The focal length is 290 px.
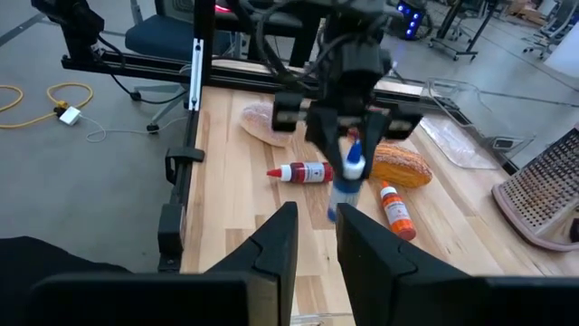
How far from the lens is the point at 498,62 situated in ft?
16.054

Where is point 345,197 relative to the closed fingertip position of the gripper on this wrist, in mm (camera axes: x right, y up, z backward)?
(51, -18, -220)

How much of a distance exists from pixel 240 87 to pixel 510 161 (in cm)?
68.9

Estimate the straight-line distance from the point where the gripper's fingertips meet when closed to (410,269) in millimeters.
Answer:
51

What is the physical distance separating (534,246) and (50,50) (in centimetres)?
303.9

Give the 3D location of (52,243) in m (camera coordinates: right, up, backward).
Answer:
(-0.955, -0.315, -1.173)

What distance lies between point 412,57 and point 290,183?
14.162 feet

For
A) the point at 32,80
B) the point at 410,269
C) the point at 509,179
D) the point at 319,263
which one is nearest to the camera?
the point at 410,269

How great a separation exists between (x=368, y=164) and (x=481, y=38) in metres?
6.581

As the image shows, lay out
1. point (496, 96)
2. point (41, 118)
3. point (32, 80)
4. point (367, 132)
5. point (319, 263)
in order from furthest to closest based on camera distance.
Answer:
point (496, 96), point (32, 80), point (41, 118), point (319, 263), point (367, 132)

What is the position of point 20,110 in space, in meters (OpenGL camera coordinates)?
(-1.560, 0.318, -1.687)

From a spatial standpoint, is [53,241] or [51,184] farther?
[51,184]

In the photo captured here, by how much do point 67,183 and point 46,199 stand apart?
11.4 cm

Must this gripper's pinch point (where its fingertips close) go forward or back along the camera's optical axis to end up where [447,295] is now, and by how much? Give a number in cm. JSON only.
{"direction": "back", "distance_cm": 6.6}

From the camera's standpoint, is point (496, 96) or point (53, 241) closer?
point (53, 241)

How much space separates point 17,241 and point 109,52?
420mm

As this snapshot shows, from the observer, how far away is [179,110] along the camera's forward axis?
6.591 ft

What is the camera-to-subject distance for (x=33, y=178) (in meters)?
1.372

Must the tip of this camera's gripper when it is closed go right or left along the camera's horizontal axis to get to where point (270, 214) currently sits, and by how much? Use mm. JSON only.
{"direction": "left", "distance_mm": 39}

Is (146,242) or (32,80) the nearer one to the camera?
(146,242)

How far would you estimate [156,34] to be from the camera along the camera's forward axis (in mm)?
1563

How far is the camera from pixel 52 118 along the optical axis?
170.1cm

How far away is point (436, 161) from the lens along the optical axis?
0.674 m

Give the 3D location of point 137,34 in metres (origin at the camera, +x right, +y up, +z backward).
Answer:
(-0.791, 0.673, -1.510)

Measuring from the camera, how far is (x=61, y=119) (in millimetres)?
1662

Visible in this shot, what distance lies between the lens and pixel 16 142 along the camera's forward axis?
4.948 ft

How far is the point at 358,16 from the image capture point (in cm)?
32.2
